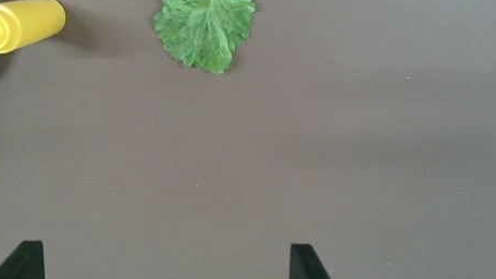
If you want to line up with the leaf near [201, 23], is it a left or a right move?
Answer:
Right
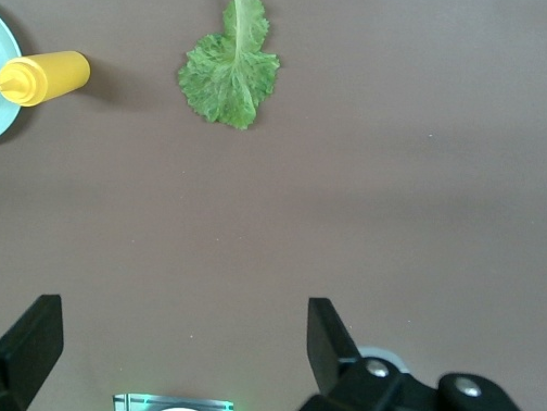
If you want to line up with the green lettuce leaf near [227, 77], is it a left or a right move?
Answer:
Right
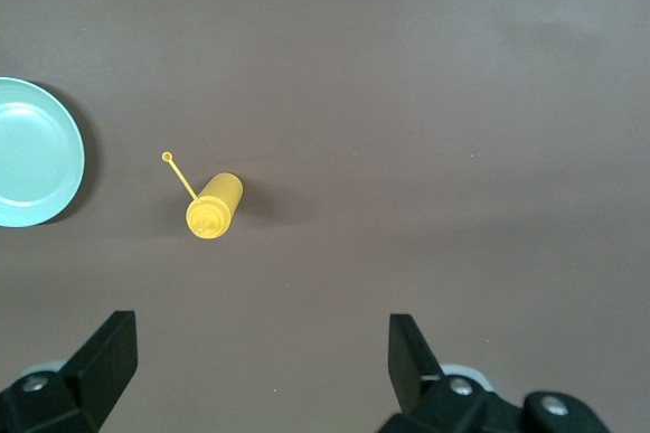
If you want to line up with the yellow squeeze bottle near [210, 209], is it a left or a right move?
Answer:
Left
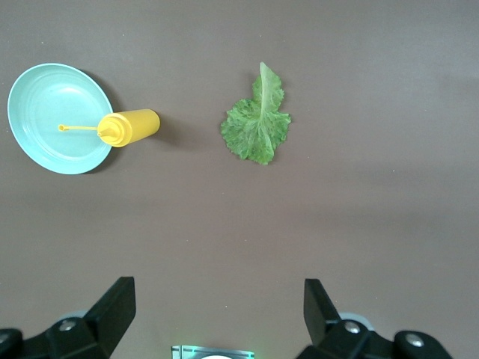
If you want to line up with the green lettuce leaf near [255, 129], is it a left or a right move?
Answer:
Right
